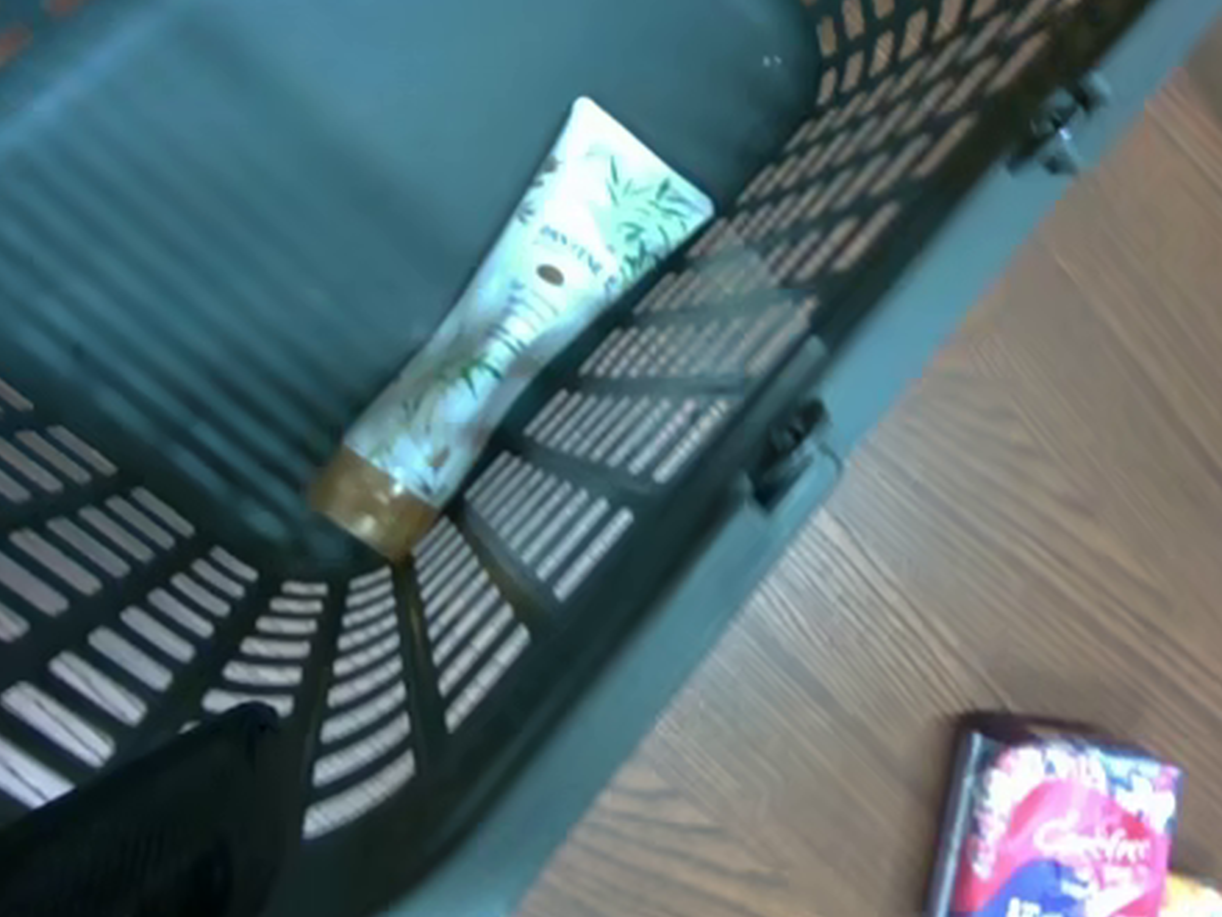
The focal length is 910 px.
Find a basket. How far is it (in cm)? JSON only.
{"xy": [193, 182], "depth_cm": 36.8}
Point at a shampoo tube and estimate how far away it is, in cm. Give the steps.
Pixel: (612, 209)
Endpoints: (340, 524), (649, 152)
Apparent size = sqrt((649 - 340)^2 + (524 - 152)^2) = 484 px
Physical size ≈ 21.0 cm
Depth = focal length * physical size / apparent size = 910 * 21.0 / 484 = 39.5 cm
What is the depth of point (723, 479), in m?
0.20
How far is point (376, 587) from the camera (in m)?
0.35
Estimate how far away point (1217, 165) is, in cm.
58.9
